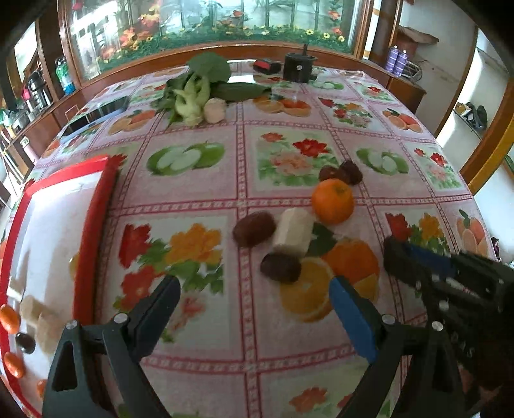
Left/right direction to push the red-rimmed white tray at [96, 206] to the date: right.
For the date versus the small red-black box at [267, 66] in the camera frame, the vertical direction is down.
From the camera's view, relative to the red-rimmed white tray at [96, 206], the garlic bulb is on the right.
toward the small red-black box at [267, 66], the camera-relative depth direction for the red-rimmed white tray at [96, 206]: farther
